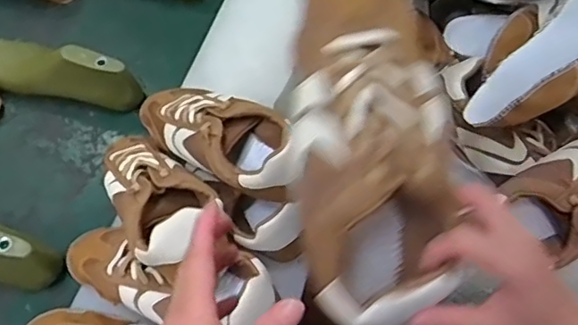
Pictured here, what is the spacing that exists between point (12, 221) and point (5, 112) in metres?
0.172

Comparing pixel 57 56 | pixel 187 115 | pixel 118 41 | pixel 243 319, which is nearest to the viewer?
pixel 243 319

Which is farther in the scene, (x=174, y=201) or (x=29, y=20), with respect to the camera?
(x=29, y=20)

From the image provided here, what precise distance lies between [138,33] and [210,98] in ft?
0.968

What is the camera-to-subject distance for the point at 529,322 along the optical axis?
1.081 ft

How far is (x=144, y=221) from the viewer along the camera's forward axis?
571 millimetres

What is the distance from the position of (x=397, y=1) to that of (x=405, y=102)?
7.3 cm

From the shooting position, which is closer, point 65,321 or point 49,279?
point 65,321

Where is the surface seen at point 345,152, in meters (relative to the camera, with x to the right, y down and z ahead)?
(0.032, -0.006, 0.311)

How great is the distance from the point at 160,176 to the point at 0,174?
30.5cm

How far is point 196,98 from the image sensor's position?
64.5 cm

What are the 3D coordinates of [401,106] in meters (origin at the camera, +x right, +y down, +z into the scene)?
(0.068, -0.034, 0.323)

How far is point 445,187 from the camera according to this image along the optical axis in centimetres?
32.3

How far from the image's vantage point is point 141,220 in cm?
56.8

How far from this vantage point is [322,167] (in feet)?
1.021

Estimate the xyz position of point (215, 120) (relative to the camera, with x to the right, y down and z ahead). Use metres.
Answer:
(-0.080, -0.045, 0.588)

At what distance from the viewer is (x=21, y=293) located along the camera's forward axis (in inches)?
25.69

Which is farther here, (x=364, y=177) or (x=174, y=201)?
(x=174, y=201)

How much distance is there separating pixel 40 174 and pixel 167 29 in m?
0.289

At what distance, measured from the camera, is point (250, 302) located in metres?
0.547

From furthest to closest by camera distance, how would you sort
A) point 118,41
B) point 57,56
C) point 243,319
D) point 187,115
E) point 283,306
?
1. point 118,41
2. point 57,56
3. point 187,115
4. point 243,319
5. point 283,306

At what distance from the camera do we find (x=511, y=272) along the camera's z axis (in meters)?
0.331

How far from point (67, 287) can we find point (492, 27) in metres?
0.604
